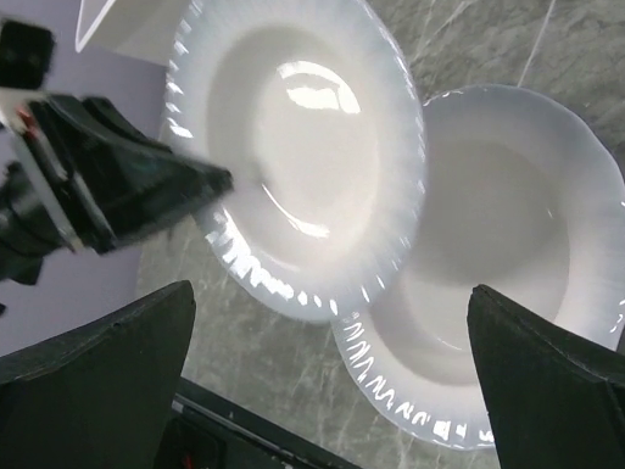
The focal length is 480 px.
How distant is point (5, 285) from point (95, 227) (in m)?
0.552

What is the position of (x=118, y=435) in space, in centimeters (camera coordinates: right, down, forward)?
(-4.1, 4.3, 10.4)

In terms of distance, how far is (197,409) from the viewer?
1.887 feet

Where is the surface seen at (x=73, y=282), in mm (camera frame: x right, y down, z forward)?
(-381, 76, 787)

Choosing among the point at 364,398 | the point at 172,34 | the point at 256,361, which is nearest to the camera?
the point at 364,398

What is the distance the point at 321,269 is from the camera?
247 mm

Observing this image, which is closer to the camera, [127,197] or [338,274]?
[338,274]

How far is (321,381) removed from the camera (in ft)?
1.343

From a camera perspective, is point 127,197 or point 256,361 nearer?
point 127,197

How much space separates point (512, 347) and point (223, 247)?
213mm

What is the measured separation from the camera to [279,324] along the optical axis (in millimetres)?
471

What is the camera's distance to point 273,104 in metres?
0.269

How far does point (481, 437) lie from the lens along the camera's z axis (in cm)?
24.1

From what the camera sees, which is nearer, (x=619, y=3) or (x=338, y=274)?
(x=338, y=274)

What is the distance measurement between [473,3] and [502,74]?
69 mm

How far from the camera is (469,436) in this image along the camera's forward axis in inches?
9.83

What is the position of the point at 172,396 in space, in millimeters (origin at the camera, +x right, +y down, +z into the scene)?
(-39, 45, 136)

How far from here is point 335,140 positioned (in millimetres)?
239

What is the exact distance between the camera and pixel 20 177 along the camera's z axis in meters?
0.306

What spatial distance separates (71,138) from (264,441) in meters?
0.321

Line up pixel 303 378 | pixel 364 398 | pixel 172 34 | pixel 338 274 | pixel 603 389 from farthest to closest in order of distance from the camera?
pixel 172 34
pixel 303 378
pixel 364 398
pixel 338 274
pixel 603 389

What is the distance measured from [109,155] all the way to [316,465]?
29.2 cm

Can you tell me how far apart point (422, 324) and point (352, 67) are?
0.196m
